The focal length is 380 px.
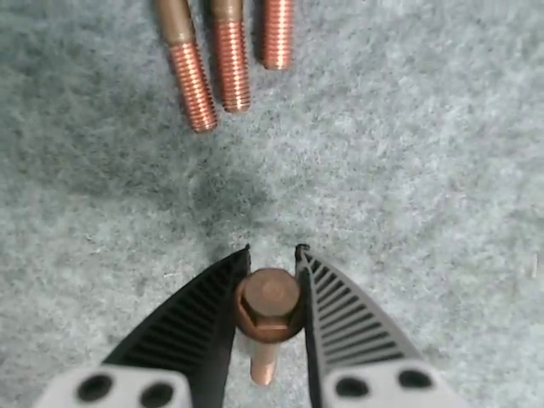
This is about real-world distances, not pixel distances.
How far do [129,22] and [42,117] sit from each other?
0.046m

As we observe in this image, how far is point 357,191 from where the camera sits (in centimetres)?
13.9

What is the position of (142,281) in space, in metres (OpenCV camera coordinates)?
(-0.052, 0.032, 0.155)

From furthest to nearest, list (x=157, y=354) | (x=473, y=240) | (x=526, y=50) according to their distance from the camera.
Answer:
(x=473, y=240) > (x=526, y=50) > (x=157, y=354)

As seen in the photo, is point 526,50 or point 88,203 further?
point 88,203

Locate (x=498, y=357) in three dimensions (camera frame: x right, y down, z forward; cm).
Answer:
(9.4, 6.4, 15.9)

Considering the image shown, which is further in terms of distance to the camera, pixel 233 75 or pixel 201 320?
pixel 233 75

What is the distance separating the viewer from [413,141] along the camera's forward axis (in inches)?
5.21

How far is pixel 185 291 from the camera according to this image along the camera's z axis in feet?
0.347

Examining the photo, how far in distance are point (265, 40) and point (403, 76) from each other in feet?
0.151

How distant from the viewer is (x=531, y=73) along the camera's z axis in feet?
0.405

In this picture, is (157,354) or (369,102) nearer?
(157,354)

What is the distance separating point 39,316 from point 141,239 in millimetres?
61

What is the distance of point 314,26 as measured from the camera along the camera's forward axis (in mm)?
122

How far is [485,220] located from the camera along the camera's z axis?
5.53 inches

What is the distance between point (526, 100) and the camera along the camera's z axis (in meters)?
0.126

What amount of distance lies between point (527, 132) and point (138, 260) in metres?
0.148

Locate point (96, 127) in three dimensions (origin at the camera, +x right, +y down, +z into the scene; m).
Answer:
(-0.061, -0.026, 0.134)

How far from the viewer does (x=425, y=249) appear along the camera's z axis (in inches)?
5.71

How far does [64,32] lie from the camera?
125 millimetres

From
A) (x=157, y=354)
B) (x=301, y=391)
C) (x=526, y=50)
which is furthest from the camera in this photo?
(x=301, y=391)

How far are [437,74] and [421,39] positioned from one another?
12mm

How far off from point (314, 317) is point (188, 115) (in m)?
0.077
